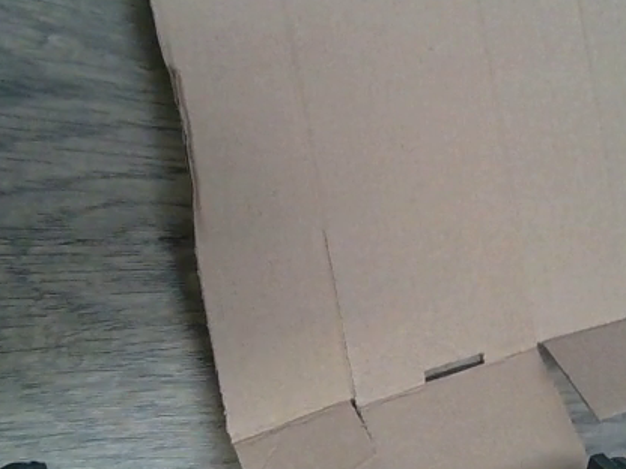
(1) 30 centimetres — is the spot at pixel (348, 370) closer than that to the camera?
Solution: Yes
(2) 10 centimetres — is the spot at pixel (370, 17) closer than that to the camera?
Solution: No
(3) 40 centimetres — is the spot at pixel (133, 411) closer than that to the camera?
Solution: Yes
(4) 15 centimetres — is the spot at pixel (372, 305) closer than that to the camera?
Solution: No
(5) 8 centimetres — is the spot at pixel (69, 175) closer than that to the camera?
Solution: No
